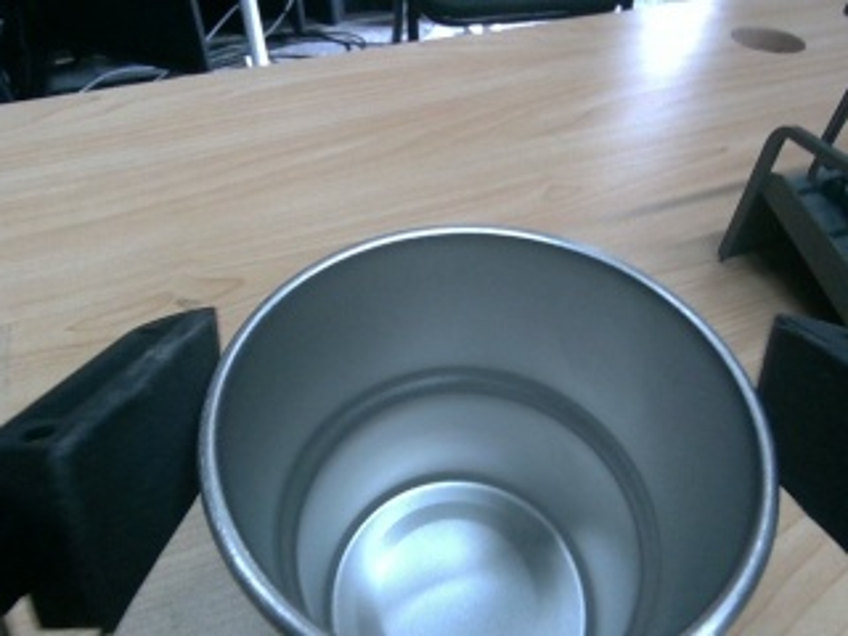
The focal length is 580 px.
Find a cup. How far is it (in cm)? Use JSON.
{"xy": [488, 438], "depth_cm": 11.6}
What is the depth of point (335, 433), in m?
0.102
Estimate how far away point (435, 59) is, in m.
0.368
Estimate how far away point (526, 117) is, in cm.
31.5
